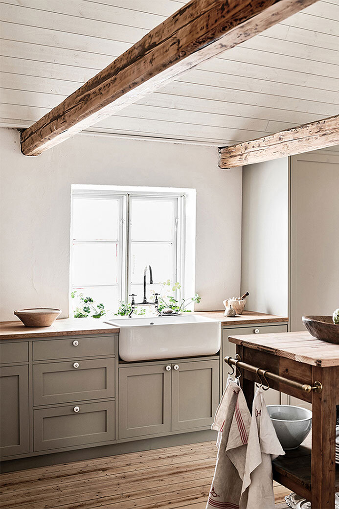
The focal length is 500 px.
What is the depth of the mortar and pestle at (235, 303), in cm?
437.9
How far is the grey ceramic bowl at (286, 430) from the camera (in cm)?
238.7
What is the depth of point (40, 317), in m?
3.561
